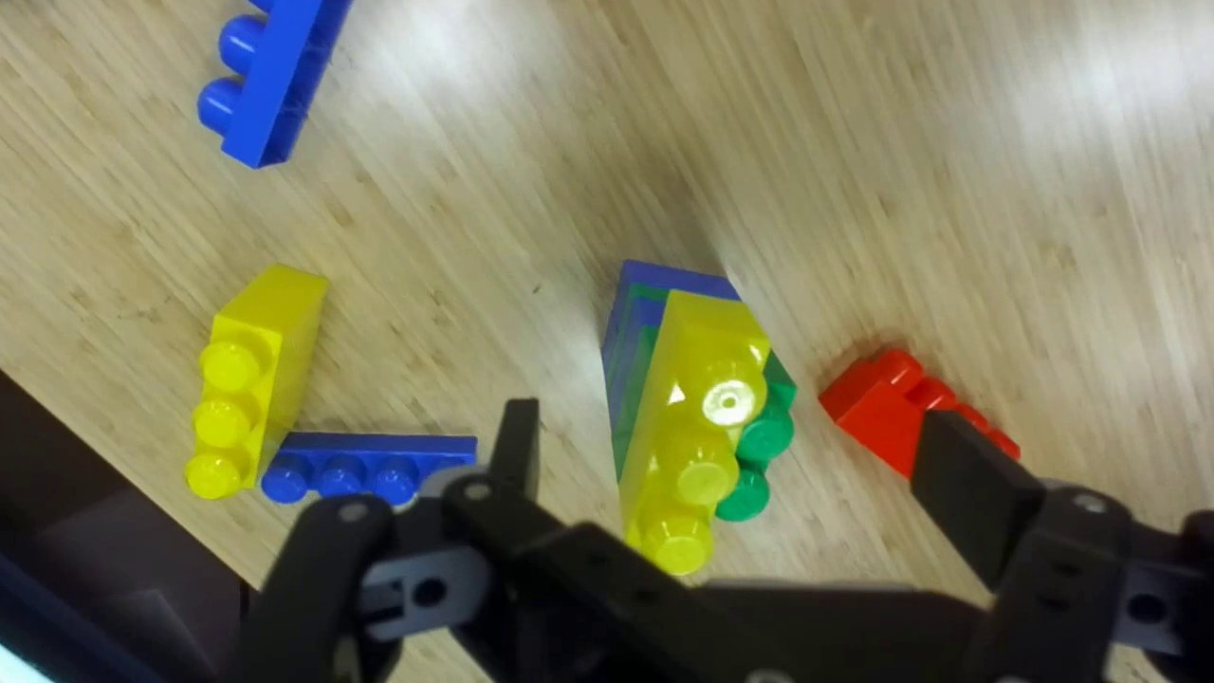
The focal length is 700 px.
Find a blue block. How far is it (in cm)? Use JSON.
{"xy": [276, 48], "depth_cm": 31.2}
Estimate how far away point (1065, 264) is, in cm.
41.4
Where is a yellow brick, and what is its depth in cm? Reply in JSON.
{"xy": [254, 359], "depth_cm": 31.5}
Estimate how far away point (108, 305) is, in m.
0.39
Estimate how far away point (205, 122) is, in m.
0.33
